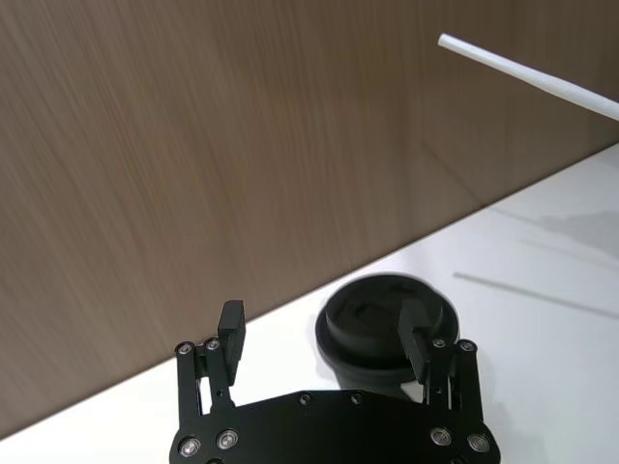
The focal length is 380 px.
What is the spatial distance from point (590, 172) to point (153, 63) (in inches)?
22.23

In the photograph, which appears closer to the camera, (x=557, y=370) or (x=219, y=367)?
(x=219, y=367)

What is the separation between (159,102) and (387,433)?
301 millimetres

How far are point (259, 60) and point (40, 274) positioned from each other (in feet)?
0.87

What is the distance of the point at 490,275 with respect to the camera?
374mm

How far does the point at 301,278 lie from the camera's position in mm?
447

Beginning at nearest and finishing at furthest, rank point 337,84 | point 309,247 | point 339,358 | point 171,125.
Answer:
1. point 339,358
2. point 171,125
3. point 337,84
4. point 309,247

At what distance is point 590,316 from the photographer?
307 millimetres

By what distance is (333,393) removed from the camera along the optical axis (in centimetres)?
12.6

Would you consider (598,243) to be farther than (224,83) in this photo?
Yes

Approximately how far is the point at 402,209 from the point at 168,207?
27.9 centimetres

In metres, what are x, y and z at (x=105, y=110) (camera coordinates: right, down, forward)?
(-0.161, -0.098, 0.299)

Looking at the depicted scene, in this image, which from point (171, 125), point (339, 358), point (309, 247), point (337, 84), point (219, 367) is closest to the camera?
point (219, 367)

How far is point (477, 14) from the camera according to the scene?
0.42 meters

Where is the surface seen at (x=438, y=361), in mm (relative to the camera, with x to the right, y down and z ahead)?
(51, 50, 148)

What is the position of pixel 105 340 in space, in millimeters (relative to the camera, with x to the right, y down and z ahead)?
(-197, 104, 368)

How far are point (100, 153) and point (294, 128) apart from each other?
175mm

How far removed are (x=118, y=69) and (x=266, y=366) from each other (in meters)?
0.27

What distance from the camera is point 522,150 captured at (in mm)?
542

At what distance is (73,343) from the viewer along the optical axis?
355 millimetres

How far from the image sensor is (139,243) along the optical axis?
13.74 inches

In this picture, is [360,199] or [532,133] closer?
[360,199]

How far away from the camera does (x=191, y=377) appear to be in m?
0.15
